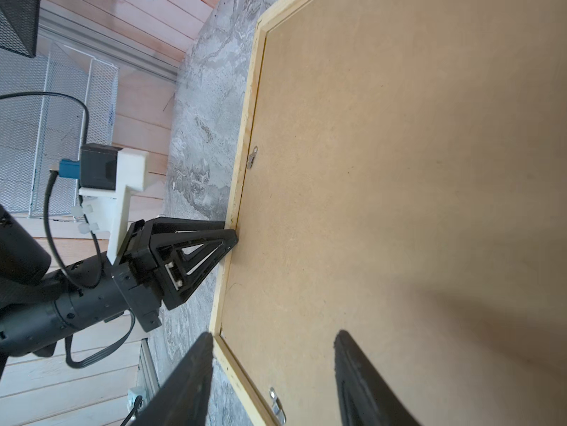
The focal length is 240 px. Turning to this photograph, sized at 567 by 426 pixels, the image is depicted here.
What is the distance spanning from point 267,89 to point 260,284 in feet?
0.587

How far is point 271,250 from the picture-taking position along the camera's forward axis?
208mm

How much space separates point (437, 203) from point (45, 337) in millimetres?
297

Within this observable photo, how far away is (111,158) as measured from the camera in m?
0.180

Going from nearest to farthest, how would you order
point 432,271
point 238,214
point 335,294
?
1. point 432,271
2. point 335,294
3. point 238,214

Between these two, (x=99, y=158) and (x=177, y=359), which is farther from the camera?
(x=177, y=359)

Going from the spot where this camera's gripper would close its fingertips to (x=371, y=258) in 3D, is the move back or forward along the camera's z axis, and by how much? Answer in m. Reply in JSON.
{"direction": "forward", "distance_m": 0.039}

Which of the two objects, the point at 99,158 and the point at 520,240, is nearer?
the point at 520,240

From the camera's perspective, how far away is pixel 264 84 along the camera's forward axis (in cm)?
24.3

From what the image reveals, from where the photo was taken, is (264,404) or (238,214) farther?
(238,214)

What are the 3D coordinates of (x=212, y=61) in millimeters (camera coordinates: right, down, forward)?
(-125, -246, 403)

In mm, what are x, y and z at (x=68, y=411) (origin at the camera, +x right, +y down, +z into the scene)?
(-564, 487, 602)

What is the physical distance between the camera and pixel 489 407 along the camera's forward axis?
0.304 feet

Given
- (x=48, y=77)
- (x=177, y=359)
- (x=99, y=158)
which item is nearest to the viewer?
(x=99, y=158)

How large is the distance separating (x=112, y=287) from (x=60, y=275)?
0.047 metres

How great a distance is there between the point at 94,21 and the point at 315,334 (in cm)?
74.2

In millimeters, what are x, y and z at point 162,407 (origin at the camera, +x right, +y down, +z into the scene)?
(-31, 46, 60)

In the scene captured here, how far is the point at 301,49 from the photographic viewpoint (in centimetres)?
20.1

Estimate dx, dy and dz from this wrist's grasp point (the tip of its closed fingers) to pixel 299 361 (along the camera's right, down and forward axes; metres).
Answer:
(0.016, 0.049, 0.075)

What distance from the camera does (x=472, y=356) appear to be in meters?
0.098

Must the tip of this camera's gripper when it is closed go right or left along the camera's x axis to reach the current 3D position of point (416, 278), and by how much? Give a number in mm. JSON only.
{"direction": "right", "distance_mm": 68}

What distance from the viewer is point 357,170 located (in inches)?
5.72

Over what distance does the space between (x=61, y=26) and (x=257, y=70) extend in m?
0.592

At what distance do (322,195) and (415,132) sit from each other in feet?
0.215

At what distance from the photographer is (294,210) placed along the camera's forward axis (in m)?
0.189

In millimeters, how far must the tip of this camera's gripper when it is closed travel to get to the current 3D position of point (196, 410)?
31

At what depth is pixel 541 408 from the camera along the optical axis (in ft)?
0.274
